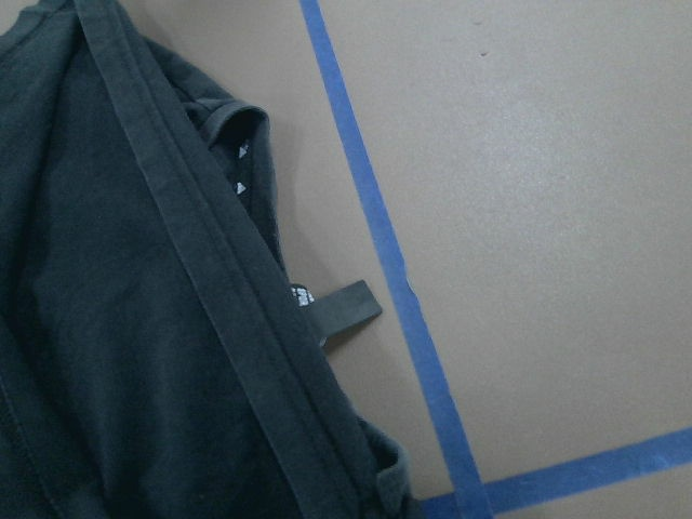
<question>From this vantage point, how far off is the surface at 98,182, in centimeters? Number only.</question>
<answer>24.9</answer>
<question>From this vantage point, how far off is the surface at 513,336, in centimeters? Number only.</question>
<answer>18.7</answer>
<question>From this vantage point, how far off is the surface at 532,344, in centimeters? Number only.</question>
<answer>18.5</answer>
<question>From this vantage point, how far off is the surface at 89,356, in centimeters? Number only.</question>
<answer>20.5</answer>
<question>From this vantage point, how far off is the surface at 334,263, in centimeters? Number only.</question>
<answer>21.7</answer>
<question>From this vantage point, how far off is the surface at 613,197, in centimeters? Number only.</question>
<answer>20.1</answer>
